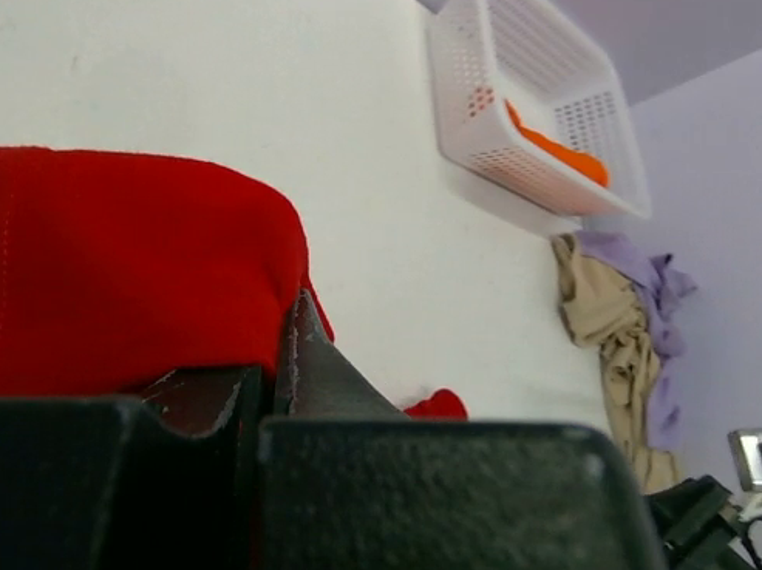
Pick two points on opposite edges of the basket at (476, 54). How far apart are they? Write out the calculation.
Physical span ≈ 37.5 cm
Opposite edges: (432, 20), (648, 214)
Span in the image = √((648 - 432)² + (214 - 20)²) = 290 px
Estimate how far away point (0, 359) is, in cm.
11.2
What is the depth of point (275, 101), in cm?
53.5
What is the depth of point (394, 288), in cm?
56.2
